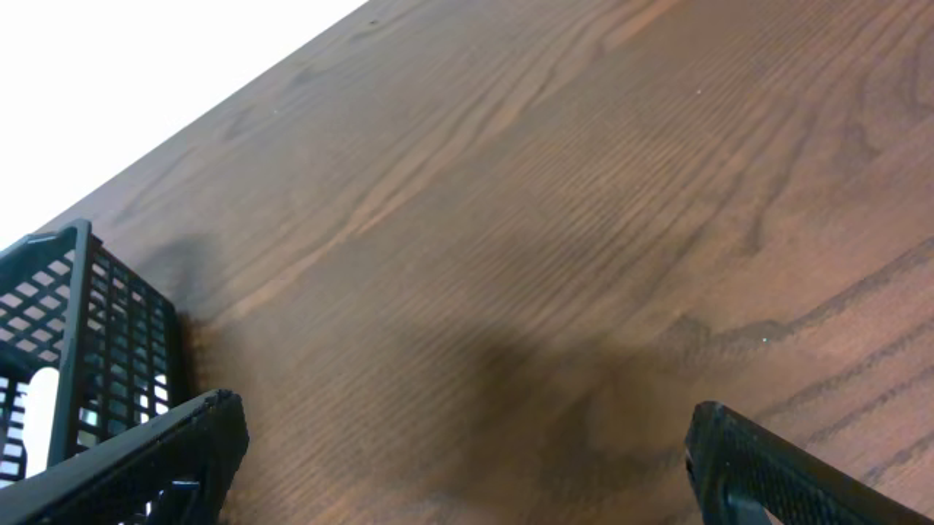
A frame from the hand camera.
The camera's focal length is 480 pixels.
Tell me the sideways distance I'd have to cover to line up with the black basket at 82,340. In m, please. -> The side-to-side move that centers the gripper on the black basket at 82,340 is 0.188 meters to the left.
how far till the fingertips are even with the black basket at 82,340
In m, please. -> The axial distance from the jaws to the black basket at 82,340 is 0.121 meters.
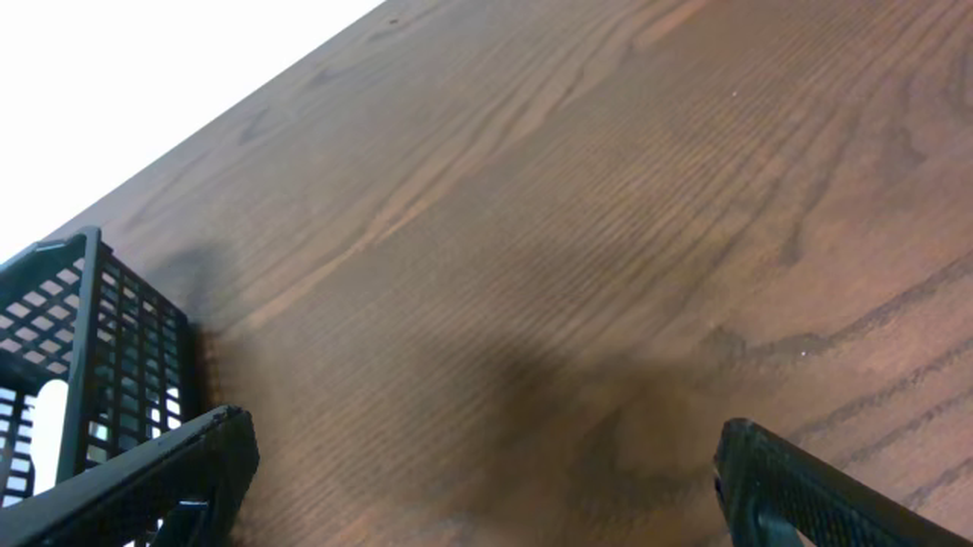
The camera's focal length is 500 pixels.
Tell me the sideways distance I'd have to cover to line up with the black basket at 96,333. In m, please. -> The side-to-side move that centers the gripper on the black basket is 0.192 meters to the left.
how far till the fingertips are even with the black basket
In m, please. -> The axial distance from the jaws to the black basket is 0.135 meters.
